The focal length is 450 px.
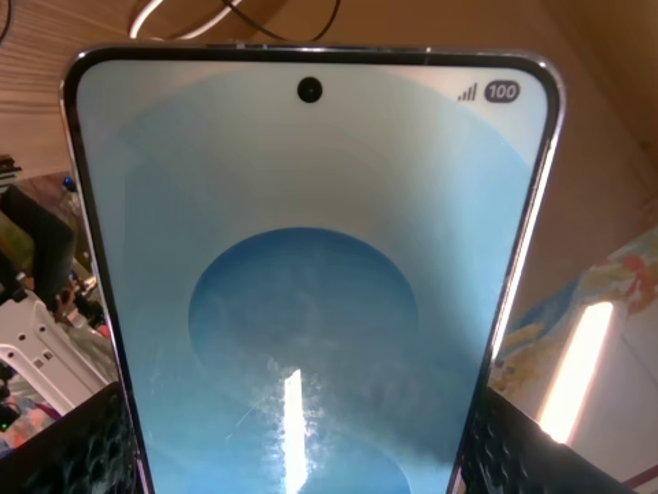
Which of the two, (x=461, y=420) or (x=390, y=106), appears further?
(x=461, y=420)

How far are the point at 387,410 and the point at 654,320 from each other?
2.728m

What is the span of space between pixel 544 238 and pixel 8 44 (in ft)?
3.022

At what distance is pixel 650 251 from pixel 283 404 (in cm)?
290.4

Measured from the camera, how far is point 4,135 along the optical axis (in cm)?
48.5

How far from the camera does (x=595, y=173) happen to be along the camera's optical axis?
870mm

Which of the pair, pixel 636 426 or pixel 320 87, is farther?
pixel 636 426

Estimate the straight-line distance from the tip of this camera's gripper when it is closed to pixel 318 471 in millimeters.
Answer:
16

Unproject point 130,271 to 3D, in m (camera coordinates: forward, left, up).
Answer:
(0.075, 0.034, -0.004)

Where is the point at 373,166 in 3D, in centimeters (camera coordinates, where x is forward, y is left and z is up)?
(7.0, -0.7, 1.3)

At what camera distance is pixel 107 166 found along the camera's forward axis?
68 millimetres

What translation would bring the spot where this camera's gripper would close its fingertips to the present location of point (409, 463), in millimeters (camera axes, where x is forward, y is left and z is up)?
(1, -24, -12)

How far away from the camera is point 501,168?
0.070 metres

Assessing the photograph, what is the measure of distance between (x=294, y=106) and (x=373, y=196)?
19mm

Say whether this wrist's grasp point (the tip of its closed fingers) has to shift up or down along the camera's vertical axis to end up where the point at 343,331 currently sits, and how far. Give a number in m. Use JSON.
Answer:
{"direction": "up", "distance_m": 0.018}

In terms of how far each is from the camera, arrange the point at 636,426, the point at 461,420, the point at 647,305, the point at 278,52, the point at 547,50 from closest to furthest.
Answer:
the point at 278,52, the point at 461,420, the point at 547,50, the point at 636,426, the point at 647,305

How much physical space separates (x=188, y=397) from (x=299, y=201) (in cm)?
4.6

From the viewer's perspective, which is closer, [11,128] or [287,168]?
[287,168]

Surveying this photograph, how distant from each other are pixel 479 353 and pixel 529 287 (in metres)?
0.970

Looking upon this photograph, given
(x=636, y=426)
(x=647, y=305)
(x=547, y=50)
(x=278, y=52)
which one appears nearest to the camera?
(x=278, y=52)

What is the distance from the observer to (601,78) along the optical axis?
817 millimetres

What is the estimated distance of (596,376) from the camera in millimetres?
2275

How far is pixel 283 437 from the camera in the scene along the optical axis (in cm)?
9.2

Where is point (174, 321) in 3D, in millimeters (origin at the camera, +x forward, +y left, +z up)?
(79, 28, -14)

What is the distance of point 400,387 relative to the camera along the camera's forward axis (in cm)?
8.8

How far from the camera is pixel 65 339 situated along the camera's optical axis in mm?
427

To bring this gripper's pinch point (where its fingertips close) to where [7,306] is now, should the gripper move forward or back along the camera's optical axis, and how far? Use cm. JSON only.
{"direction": "forward", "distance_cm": 31.4}
